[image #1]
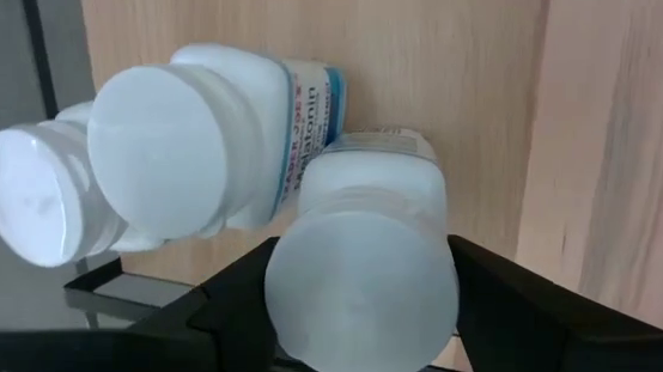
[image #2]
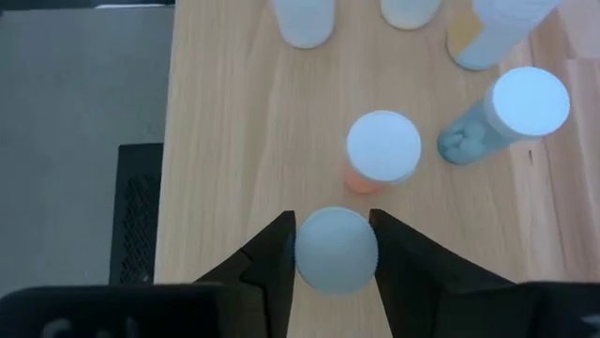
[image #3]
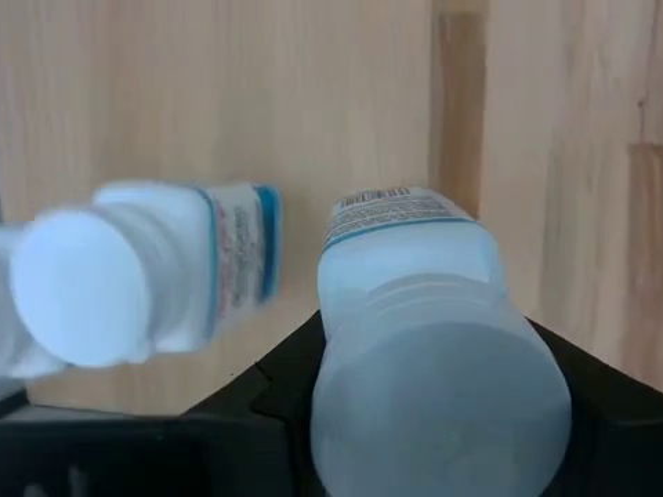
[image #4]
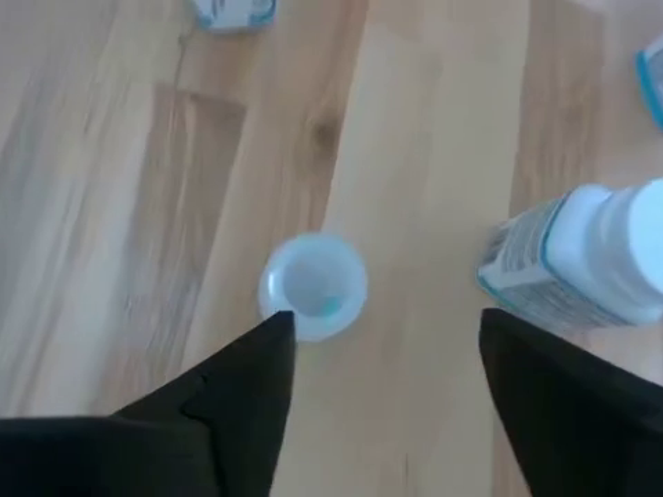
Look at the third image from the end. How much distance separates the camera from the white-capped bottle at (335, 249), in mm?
~90 mm
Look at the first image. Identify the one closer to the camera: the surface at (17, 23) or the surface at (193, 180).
the surface at (193, 180)
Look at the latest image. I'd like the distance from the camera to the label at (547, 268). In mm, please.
~156 mm
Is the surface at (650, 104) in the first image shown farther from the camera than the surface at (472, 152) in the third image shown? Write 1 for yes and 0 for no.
0
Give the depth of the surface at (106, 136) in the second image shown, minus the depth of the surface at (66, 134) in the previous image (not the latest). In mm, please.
997 mm
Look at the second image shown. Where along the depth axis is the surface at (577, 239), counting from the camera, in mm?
~289 mm
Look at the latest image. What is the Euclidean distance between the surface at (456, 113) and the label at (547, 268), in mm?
~101 mm
